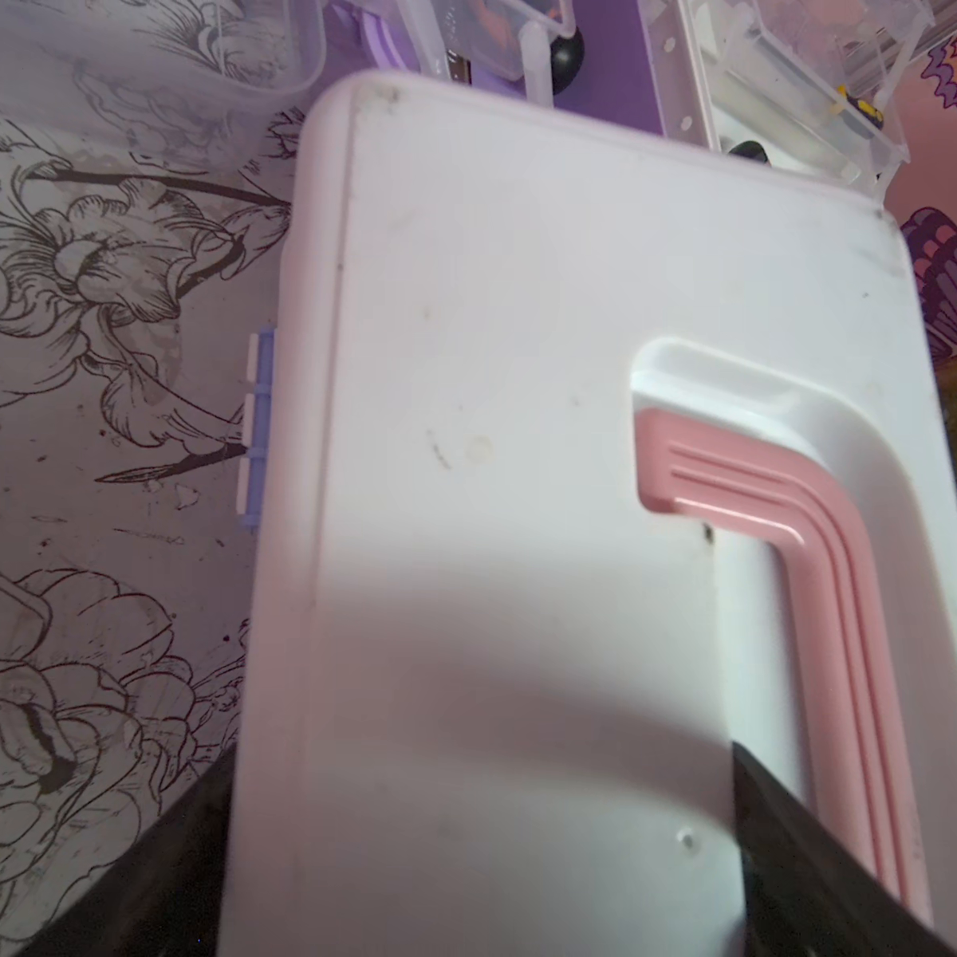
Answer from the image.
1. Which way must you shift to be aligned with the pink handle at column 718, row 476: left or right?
Relative to my fingers, the pink handle at column 718, row 476 is on my right.
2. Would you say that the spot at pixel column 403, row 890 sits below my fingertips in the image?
Yes.
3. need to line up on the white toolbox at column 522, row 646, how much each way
In the wrist camera view, aligning the jaws with the white toolbox at column 522, row 646 takes a move of 0.2 inches to the right and 1.3 inches up.
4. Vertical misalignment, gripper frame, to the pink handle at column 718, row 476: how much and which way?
To bring the jaws onto the pink handle at column 718, row 476 vertically in the wrist view, the gripper should travel 1.8 inches up.
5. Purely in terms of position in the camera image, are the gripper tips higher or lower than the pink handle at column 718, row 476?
In the camera image, the gripper tips appear lower than the pink handle at column 718, row 476.
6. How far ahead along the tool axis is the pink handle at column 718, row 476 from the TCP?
Moving straight along its axis, the tool tip reaches the level of the pink handle at column 718, row 476 after 0.8 inches.
